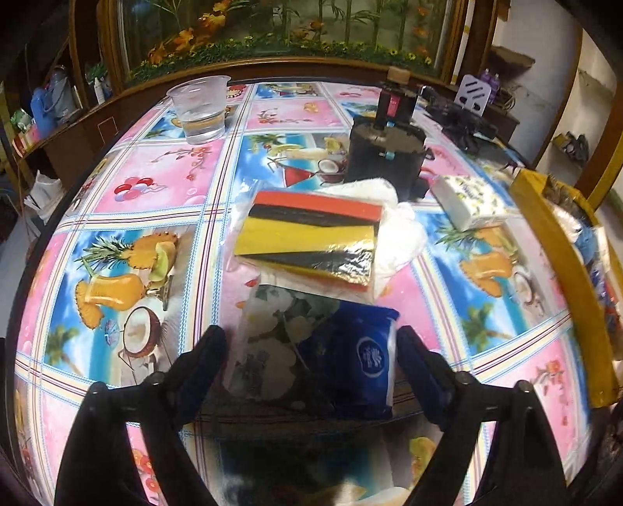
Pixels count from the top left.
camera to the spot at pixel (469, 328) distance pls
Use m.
approx. 0.132 meters
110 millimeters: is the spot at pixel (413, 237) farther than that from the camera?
yep
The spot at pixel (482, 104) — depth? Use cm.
approx. 27.6 centimeters
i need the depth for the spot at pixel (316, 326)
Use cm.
approx. 10.7 centimeters
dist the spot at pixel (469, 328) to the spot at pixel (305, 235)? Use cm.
approx. 12.5 centimeters
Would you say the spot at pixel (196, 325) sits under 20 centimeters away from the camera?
yep
